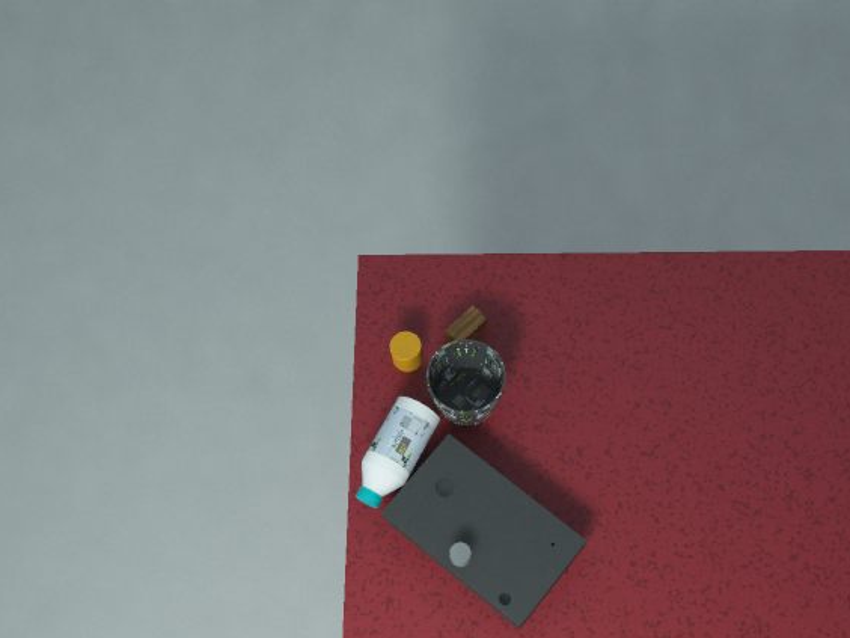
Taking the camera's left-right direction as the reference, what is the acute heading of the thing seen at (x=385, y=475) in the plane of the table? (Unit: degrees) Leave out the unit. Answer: 62
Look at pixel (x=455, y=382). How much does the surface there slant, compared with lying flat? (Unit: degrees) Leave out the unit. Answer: 0
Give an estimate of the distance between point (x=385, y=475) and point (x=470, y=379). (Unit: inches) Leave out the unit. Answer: 7
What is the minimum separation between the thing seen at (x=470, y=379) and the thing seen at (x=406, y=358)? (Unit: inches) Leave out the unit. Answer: 1
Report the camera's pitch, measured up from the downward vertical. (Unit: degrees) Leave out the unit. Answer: 25
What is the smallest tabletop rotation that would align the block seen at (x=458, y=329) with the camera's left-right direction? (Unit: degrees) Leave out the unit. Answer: 43
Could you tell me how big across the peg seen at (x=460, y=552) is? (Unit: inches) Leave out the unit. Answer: 1
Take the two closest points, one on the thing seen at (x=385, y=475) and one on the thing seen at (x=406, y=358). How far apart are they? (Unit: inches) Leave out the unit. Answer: 2
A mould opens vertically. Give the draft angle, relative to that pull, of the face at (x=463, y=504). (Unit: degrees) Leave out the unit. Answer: 90
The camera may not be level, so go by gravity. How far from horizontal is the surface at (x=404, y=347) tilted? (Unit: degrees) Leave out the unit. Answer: 0
